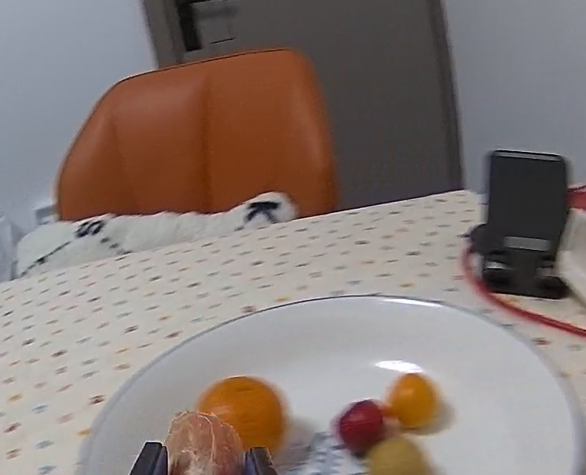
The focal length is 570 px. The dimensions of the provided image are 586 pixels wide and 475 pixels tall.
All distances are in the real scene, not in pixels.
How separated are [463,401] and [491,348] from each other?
28 millimetres

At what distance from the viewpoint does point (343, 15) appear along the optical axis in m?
1.655

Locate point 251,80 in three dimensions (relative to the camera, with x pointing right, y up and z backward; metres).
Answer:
(-0.056, 0.229, -0.819)

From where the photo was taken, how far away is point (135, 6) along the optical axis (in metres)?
1.580

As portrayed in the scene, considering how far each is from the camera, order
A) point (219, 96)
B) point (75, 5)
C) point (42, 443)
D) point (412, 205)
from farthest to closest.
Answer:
point (75, 5) > point (219, 96) > point (412, 205) > point (42, 443)

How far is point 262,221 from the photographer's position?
0.723 m

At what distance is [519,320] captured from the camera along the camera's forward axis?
1.106ft

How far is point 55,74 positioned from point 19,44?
155 millimetres

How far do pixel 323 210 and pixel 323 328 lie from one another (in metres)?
0.420

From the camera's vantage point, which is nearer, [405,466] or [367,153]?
[405,466]

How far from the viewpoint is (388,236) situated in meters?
0.489

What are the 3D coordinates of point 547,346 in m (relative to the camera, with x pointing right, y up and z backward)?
(0.148, -0.058, -0.307)

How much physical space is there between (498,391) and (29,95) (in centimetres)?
171.7

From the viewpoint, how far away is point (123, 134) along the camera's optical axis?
0.889 meters

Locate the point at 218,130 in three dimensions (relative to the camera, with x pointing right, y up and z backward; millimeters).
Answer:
(-109, 162, -855)

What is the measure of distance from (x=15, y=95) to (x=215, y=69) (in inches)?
41.15

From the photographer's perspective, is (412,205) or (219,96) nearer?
(412,205)

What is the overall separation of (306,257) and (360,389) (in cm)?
19.8

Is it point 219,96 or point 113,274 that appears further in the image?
point 219,96

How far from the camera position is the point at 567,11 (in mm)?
1031

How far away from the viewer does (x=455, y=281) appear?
400 millimetres

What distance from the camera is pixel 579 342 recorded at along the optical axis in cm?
30.5

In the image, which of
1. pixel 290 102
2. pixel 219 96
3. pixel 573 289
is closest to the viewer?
pixel 573 289
